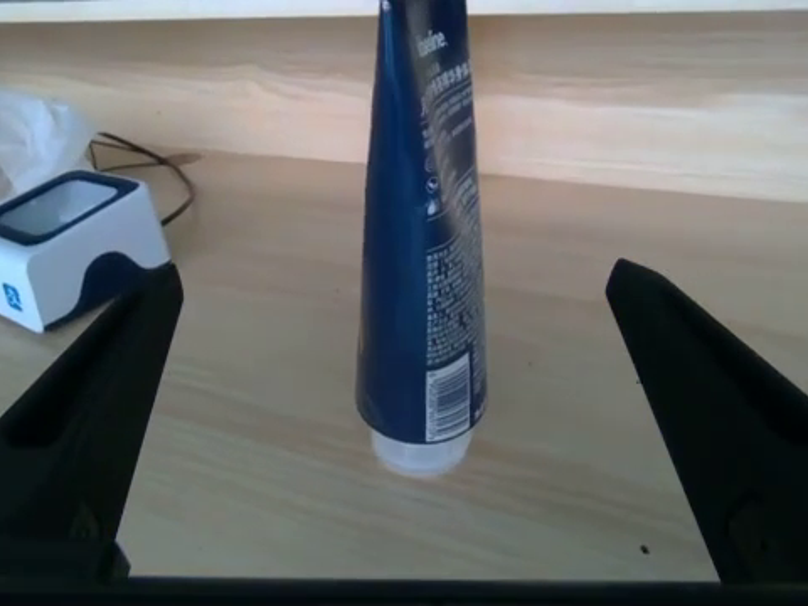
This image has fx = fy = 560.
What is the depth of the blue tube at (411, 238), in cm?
19.9
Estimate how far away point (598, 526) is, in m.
0.240
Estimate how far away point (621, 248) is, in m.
0.434
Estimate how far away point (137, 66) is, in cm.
69.0
